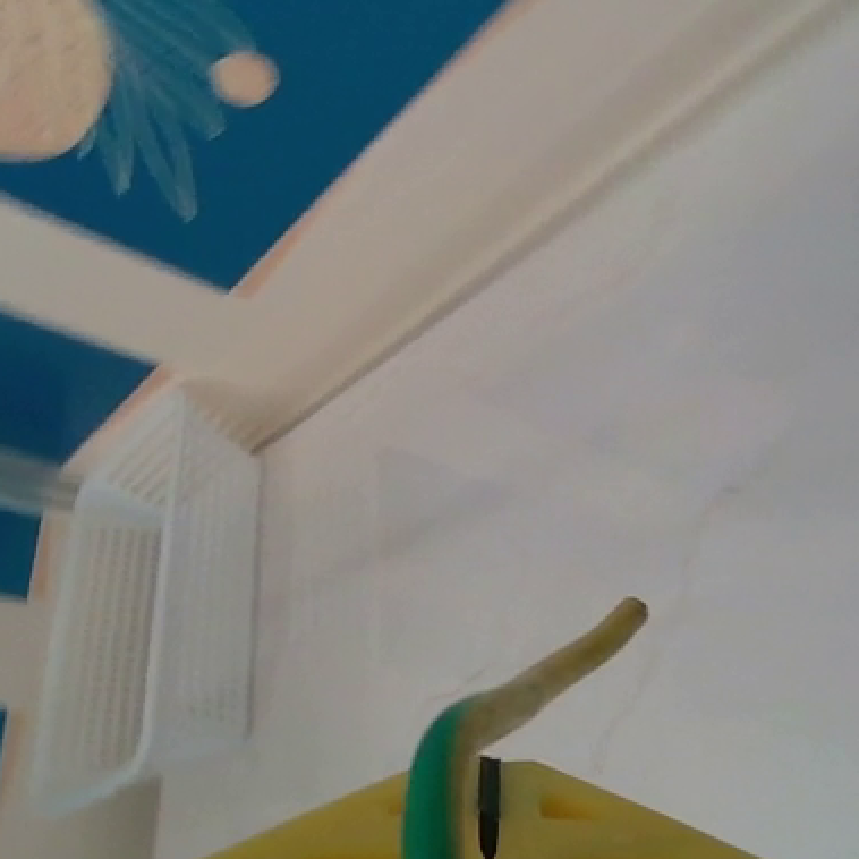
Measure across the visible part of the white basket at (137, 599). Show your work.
Actual size ≈ 32.6 cm
Opposite edges: (135, 779), (185, 395)
Size in pixels = sqrt((185 - 135)^2 + (779 - 395)^2) = 387 px
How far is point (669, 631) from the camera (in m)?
0.451
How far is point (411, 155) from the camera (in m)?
0.582
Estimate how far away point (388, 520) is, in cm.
67.0
